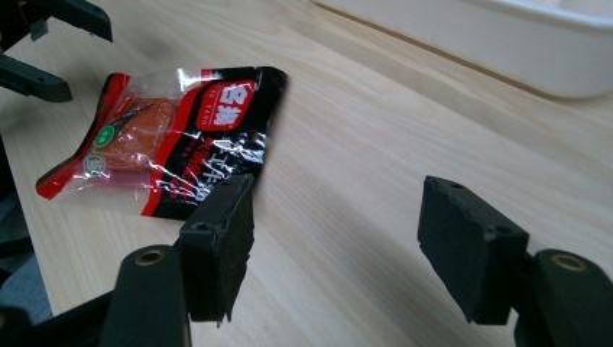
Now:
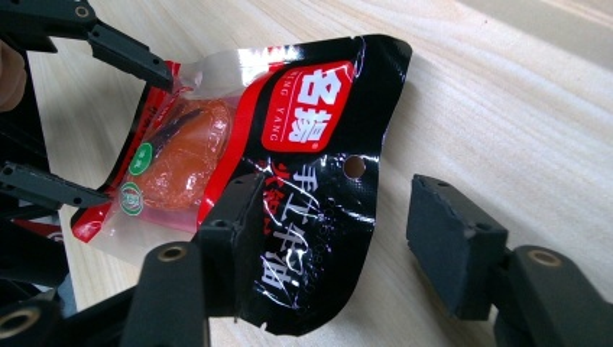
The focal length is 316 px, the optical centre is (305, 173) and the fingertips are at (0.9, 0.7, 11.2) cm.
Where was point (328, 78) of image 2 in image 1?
[239, 89]
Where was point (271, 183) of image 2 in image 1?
[202, 148]
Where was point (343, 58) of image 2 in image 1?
[248, 78]
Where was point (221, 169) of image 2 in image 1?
[167, 142]
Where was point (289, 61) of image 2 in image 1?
[215, 78]
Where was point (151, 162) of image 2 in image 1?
[113, 138]
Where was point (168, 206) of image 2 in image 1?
[125, 165]
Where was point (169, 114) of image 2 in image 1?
[127, 107]
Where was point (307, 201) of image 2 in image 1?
[224, 157]
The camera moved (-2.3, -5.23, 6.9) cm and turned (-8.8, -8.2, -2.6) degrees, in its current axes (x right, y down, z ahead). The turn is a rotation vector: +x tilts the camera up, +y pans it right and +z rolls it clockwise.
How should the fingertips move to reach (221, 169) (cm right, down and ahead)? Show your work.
Same point in image 1: (167, 142)
Lens distortion: small
Without the rotation = (167, 142) rotated by (8.8, 8.2, 2.6) degrees = (218, 89)
Parallax in y = 89 - 169 = -80 px
Pixels from centre = 89 - 173 = -84 px
Depth = (focal length * move down - pixels from centre * move ahead) / parallax = (316 * (-5.23) - (-84) * 6.9) / (-80) = (-1652.68 - (-579.6)) / (-80) = -1073.08 / (-80) = 13.4 cm
Right of the camera = (x - centre x) * depth / focal length = (221 - 305) * 13.4 / 316 = -3.6 cm
Down from the camera = (y - centre y) * depth / focal length = (169 - 173) * 13.4 / 316 = -0.2 cm
Offset = (right, down, depth) - fingertips = (-3.6, -0.2, 13.4) - (0.9, 0.7, 11.2) = (-4.5, -0.9, 2.2) cm
Would the fingertips close on that exact spot? no
